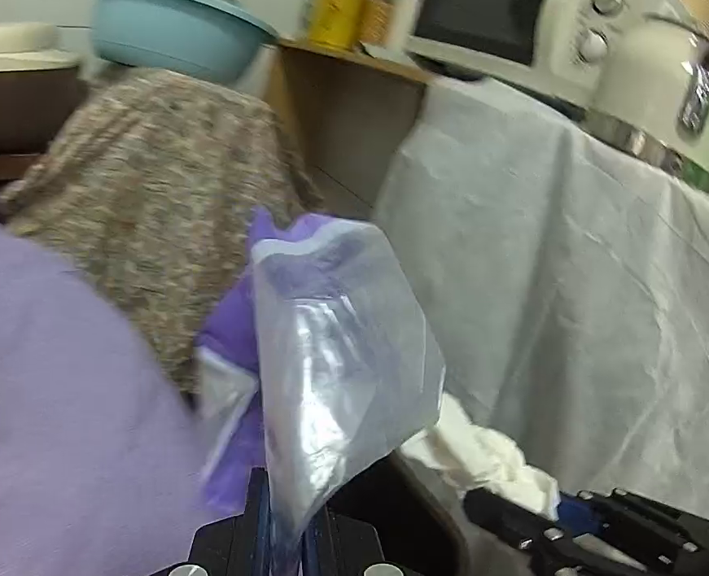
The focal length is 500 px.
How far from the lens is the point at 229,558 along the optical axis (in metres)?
0.074

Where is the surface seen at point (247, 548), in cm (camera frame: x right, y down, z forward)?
(-1.8, 4.5, 7.6)

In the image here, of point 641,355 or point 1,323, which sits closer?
point 1,323

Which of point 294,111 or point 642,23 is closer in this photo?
point 642,23

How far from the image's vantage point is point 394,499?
0.512m

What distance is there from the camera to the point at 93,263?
27.28 inches

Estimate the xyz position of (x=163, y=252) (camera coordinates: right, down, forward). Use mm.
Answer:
(-300, -61, 751)

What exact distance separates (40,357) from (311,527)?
0.229 metres

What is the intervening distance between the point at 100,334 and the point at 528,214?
17.39 inches

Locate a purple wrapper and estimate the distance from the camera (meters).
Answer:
(342, 362), 0.105 meters

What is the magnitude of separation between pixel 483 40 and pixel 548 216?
0.373m

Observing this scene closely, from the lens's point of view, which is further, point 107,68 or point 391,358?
point 107,68

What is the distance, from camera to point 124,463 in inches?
8.23

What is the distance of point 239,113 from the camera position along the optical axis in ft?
2.388

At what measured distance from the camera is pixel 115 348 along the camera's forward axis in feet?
0.893

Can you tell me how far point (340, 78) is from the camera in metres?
1.212

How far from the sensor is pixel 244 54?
0.775 m

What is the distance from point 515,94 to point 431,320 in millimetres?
319

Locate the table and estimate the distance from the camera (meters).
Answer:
(57,378), 0.234 meters
